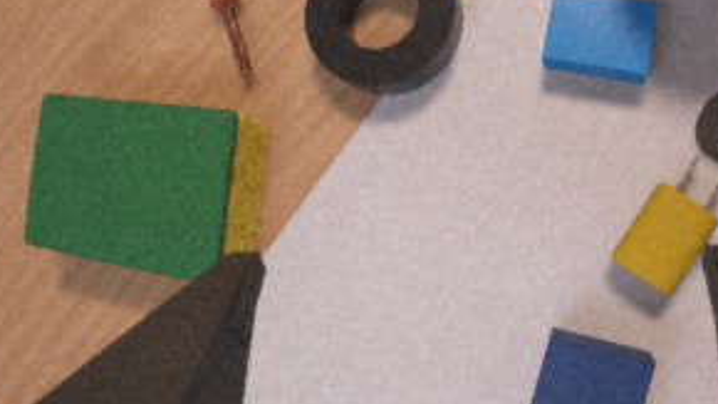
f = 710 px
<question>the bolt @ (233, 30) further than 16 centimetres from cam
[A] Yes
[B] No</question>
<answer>A</answer>
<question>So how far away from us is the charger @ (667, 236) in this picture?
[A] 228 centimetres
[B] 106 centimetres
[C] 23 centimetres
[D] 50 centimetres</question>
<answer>C</answer>
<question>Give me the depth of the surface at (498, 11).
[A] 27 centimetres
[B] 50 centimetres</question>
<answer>A</answer>
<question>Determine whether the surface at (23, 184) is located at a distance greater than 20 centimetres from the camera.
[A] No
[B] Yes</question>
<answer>B</answer>
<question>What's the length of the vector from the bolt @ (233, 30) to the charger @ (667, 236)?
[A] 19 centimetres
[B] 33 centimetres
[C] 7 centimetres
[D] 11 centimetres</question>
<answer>A</answer>
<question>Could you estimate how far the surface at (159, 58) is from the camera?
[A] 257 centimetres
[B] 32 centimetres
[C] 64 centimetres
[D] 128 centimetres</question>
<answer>B</answer>
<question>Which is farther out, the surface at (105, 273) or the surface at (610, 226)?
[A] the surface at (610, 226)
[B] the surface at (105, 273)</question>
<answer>B</answer>
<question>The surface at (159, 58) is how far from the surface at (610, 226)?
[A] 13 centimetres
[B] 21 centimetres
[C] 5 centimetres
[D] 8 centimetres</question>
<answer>B</answer>
